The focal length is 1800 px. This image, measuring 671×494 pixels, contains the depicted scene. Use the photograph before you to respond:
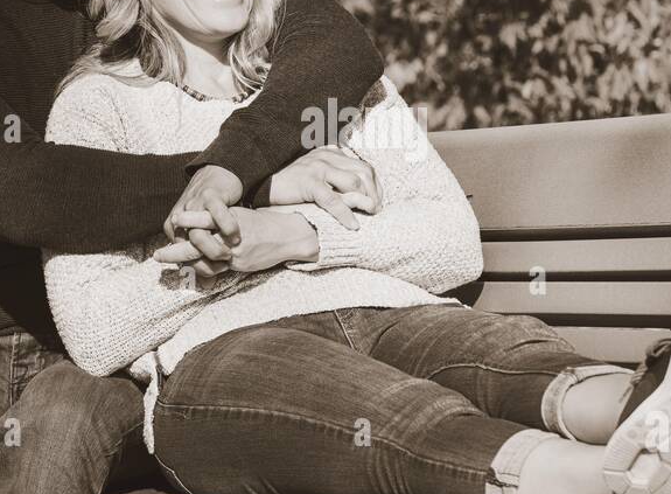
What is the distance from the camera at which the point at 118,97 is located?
2.92 m

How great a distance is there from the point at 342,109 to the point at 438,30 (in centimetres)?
360

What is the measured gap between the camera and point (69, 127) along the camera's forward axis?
2.89 m

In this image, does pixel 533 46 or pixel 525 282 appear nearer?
pixel 525 282

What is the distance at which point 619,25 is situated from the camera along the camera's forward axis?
6.15 m

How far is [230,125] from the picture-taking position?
2.77 meters

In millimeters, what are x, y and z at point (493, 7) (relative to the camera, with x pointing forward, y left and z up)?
(6466, -570, 865)

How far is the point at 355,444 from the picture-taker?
2372 mm

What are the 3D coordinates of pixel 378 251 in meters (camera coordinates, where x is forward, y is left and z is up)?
(2.80, -0.07, -0.01)

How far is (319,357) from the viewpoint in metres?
2.51

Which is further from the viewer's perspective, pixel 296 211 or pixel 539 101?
pixel 539 101

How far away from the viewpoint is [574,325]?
2.89 metres

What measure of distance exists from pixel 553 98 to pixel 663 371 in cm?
417

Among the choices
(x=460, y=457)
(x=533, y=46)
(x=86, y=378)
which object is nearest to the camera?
(x=460, y=457)

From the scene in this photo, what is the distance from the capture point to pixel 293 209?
281 cm

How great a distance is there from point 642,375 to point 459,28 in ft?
14.0

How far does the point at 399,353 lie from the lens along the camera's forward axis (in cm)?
271

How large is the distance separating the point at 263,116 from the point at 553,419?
27.0 inches

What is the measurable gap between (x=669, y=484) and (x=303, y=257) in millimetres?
830

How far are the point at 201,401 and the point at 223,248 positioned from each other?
23 centimetres

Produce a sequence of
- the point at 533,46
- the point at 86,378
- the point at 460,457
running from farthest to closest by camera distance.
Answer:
the point at 533,46, the point at 86,378, the point at 460,457

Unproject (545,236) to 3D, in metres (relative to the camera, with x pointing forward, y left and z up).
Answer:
(2.92, -0.34, 0.02)

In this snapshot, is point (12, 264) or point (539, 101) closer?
point (12, 264)
